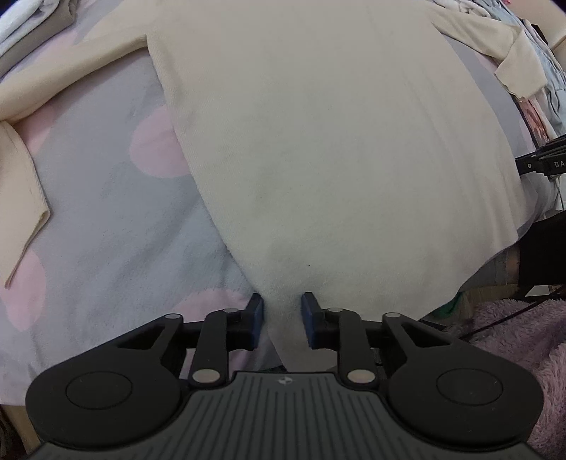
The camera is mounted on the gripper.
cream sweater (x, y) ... [336, 141]
